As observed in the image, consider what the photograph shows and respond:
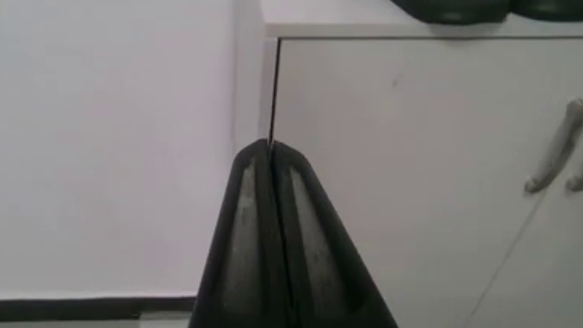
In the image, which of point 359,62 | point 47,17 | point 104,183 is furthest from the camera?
point 104,183

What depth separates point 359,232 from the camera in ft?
1.488

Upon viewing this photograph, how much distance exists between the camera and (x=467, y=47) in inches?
13.73

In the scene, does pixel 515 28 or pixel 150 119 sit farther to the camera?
pixel 150 119

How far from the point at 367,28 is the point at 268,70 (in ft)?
0.217

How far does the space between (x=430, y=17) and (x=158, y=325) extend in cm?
78.4

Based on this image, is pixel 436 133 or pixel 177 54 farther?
pixel 177 54

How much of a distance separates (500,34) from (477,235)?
0.203 meters

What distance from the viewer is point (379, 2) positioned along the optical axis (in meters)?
0.348

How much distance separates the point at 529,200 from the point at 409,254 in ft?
0.366

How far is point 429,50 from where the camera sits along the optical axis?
345 millimetres

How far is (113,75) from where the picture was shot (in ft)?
2.004

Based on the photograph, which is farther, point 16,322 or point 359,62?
point 16,322

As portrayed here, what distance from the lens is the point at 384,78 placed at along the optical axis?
353 millimetres

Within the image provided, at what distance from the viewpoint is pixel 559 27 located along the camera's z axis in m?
0.354

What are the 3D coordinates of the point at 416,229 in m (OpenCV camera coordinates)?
(0.109, 0.058, 0.464)

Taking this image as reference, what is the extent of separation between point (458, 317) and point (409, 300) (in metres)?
0.075

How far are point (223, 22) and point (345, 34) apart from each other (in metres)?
0.301

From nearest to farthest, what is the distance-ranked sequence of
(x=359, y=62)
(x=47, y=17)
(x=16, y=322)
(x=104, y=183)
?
(x=359, y=62) → (x=47, y=17) → (x=104, y=183) → (x=16, y=322)

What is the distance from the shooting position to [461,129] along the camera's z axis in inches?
15.52

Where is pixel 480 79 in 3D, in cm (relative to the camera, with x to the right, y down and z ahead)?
(12.8, -5.8, 36.9)

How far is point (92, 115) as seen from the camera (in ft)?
2.101

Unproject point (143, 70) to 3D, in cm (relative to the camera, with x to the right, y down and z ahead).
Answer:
(-18.5, -11.6, 61.3)
